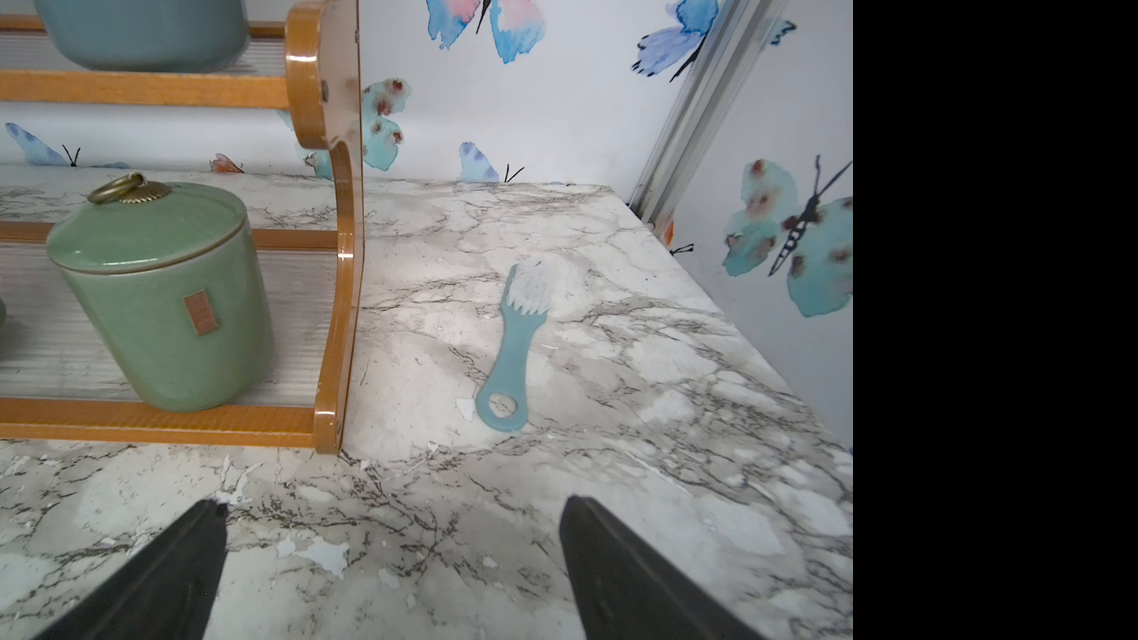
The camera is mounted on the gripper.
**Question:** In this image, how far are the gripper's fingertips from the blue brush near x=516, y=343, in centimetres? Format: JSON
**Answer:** {"answer_cm": 18.3}

